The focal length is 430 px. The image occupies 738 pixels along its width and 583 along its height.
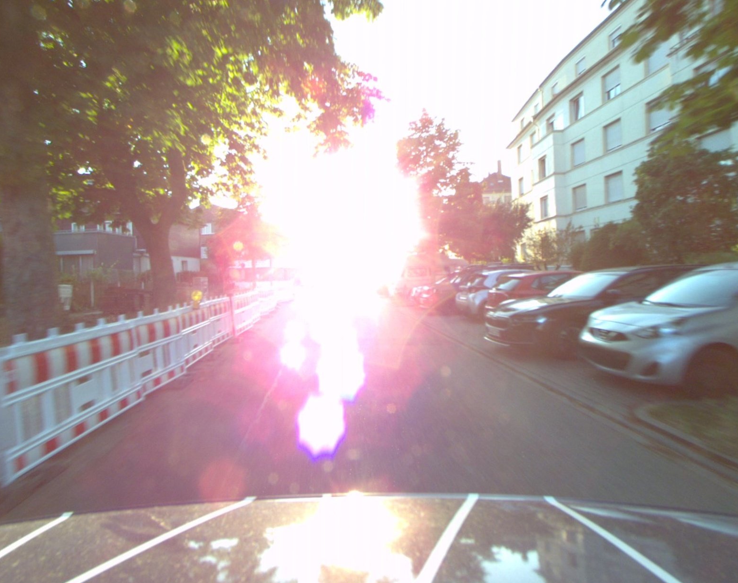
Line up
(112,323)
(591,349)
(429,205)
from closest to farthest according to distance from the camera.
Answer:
(591,349) → (112,323) → (429,205)

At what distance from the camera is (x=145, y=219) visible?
11.7 metres

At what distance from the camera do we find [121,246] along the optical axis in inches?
967

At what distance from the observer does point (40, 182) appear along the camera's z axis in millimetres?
5857

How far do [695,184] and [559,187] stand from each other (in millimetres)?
16663

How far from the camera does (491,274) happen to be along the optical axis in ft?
50.7

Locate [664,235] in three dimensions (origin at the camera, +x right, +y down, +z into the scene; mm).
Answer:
(10449, -2043, 16645)

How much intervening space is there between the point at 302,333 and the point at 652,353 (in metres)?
8.76

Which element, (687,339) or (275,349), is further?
(275,349)

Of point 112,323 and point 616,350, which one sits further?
point 112,323

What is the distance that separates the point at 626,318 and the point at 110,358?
6.51 meters

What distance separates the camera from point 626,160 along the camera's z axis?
25.5 m

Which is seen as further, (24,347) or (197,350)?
(197,350)

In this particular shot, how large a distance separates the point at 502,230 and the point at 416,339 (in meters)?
22.2

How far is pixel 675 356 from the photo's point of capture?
5.03 metres

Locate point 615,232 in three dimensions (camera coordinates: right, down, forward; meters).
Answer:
(9.77, -2.38, 18.50)

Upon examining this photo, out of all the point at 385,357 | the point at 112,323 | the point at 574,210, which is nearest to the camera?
the point at 385,357

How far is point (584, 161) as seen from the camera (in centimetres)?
2975

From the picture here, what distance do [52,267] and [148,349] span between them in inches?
108

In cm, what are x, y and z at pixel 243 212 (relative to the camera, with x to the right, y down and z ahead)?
(-795, -492, 2609)

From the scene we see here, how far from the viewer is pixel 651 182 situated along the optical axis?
54.3 ft

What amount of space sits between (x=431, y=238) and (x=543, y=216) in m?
18.4

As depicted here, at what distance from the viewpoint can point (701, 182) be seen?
51.1 ft
